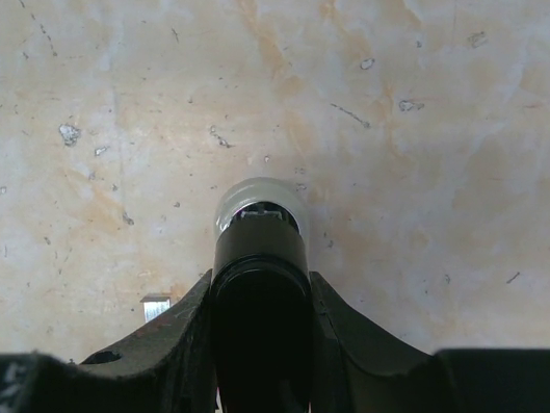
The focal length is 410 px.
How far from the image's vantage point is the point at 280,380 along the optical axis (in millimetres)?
113

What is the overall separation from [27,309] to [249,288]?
133 mm

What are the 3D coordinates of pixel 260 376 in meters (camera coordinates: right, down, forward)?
(-0.004, 0.048, 0.112)

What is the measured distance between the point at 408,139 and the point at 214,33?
93 mm

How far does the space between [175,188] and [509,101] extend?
14.8 cm

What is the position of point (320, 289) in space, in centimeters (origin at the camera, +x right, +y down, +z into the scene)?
(1.4, 2.5, 12.0)

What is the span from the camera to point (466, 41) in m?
0.171

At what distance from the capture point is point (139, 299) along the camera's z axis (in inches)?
7.20

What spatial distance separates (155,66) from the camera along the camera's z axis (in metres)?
0.172

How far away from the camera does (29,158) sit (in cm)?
17.6

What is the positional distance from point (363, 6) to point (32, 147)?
0.152 meters

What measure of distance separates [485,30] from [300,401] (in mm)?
162

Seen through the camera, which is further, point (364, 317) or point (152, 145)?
point (152, 145)

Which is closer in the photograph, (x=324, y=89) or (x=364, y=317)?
(x=364, y=317)

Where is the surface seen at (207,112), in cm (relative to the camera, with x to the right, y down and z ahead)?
(-2.9, -3.9, 17.4)

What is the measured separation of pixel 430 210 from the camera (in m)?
0.179

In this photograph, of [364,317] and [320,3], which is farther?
[320,3]

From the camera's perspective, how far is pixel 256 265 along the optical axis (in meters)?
0.107

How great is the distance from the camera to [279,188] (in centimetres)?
16.7

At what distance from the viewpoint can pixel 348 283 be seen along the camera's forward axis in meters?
0.182

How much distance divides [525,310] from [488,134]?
0.271 ft
